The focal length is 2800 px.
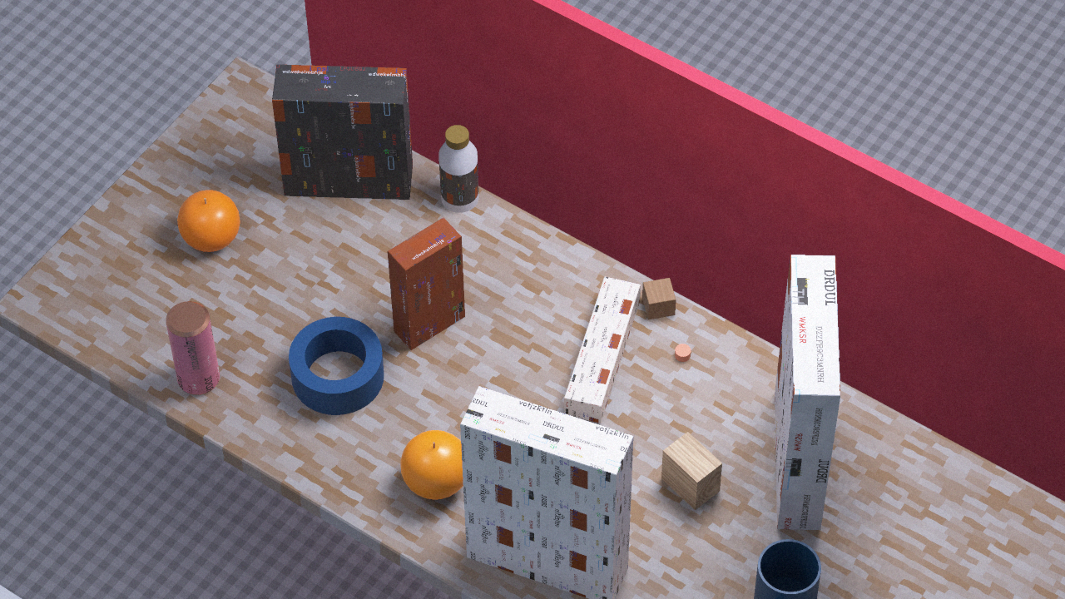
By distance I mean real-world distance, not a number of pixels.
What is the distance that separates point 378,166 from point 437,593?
784 millimetres

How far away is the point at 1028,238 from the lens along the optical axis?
337.3cm

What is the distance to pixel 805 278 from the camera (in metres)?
3.23

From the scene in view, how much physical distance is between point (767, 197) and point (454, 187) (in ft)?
1.32

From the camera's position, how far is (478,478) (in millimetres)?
3193

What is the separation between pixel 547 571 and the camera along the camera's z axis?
10.833 feet

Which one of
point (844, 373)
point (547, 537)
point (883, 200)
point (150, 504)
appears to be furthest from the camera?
point (150, 504)

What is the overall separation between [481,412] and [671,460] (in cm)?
33.2

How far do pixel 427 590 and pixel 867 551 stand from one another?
951mm

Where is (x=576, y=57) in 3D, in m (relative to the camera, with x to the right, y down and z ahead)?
(0.057, -0.313, 3.635)

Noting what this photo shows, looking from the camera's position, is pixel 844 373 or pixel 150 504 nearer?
pixel 844 373

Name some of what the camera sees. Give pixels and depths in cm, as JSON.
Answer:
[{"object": "box", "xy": [546, 494], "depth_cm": 316.3}]

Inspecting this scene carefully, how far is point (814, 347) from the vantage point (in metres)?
3.17

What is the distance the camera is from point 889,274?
3.56 meters

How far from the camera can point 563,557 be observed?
3262 millimetres

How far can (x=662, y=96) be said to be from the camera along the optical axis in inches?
140.99

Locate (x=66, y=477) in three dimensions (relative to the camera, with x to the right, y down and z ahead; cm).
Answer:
(-70.3, 26.8, 423.2)

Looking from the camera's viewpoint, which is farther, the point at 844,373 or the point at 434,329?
the point at 844,373
